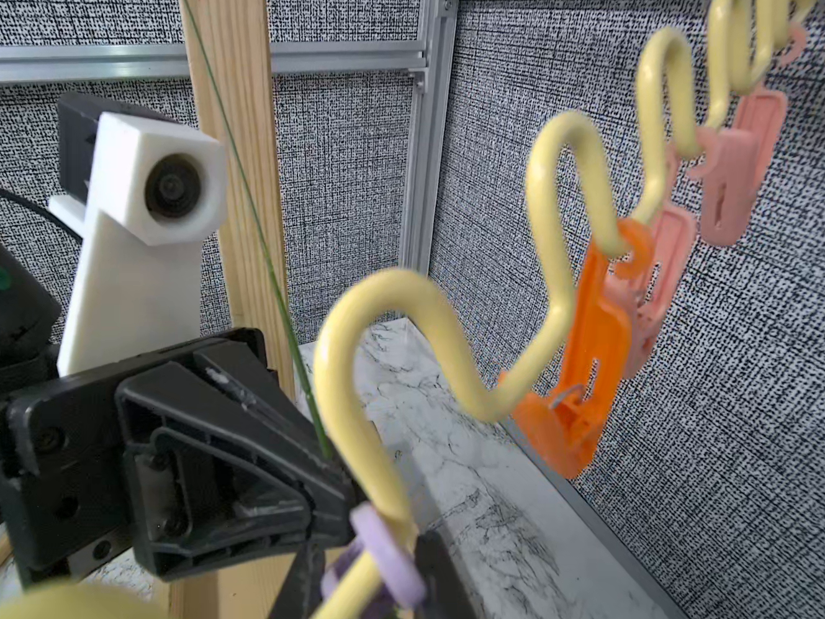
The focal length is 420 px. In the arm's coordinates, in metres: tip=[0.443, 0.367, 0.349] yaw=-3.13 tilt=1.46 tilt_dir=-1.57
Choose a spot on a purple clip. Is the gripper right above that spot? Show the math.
Purple clip: pixel (395, 566)
Going straight down, the gripper lands at: (366, 566)
Gap right in the image ≈ 0.004 m
Gap up in the image ≈ -0.014 m
Image right, in the arm's axes = (cos(yaw), sin(yaw)) = (cos(-3.13), sin(-3.13)) = (-1.000, -0.012)
Image up, in the arm's axes = (-sin(yaw), cos(yaw)) = (0.012, -1.000)
Move = gap right × image right + gap up × image up = 0.004 × (-1.000, -0.012) + (-0.014) × (0.012, -1.000) = (-0.004, 0.014) m
Target = tip + move = (0.443, 0.367) + (-0.004, 0.014) = (0.439, 0.381) m
Length of the move = √((-0.004)² + 0.014²) = 0.015 m
Lined up (within 0.02 m)? 0.015 < 0.02, so yes
